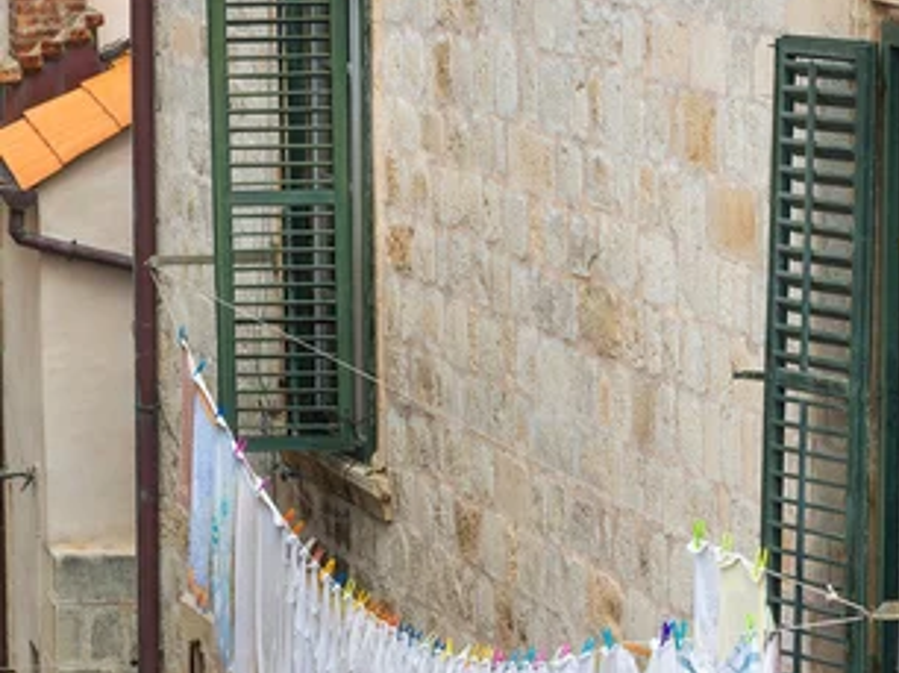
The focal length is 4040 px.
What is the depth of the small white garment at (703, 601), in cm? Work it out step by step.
Endpoints: (705, 539), (705, 663)
True size ≈ 31.9 cm
Size in the image = 663 − 539 = 124 px
Distance = focal length × true size ÷ size in the image = 4040 × 31.9 ÷ 124 = 1039.3 cm
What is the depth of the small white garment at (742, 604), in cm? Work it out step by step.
Endpoints: (732, 551), (732, 655)
True size ≈ 26.7 cm
Size in the image = 655 − 551 = 104 px
Distance = focal length × true size ÷ size in the image = 4040 × 26.7 ÷ 104 = 1037.2 cm
